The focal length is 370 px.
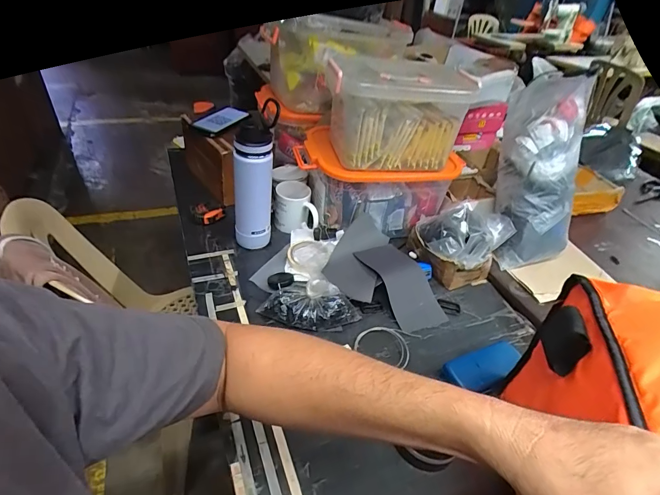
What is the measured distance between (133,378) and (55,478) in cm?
6.4

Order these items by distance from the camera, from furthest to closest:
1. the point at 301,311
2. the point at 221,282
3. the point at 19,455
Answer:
the point at 221,282
the point at 301,311
the point at 19,455

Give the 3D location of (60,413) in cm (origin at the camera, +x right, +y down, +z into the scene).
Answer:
(-15.8, 9.8, 21.9)

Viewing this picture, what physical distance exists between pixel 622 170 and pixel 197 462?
166.2 centimetres

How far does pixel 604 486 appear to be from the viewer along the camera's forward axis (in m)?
0.20

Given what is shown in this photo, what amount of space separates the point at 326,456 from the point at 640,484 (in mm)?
386

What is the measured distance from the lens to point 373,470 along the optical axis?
0.50m

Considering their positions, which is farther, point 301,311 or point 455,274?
point 455,274

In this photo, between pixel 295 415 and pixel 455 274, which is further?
pixel 455 274

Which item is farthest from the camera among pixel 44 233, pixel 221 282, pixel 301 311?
pixel 44 233

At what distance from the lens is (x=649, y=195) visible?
1180 millimetres

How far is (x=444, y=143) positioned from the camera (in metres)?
0.74

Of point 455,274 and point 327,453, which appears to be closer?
point 327,453

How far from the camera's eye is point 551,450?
218mm

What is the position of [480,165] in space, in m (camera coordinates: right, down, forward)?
(0.430, -0.233, 1.062)

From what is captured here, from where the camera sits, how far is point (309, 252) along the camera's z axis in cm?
78.1

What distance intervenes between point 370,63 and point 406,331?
21.22 inches

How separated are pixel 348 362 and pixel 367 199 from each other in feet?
1.73

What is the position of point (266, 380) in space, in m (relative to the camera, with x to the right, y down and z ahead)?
(-0.054, 0.112, 0.314)

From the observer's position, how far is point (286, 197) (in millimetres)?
827

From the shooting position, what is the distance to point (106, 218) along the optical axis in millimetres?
2157

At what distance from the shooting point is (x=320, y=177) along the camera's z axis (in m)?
0.80

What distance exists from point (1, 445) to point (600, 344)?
18.12 inches
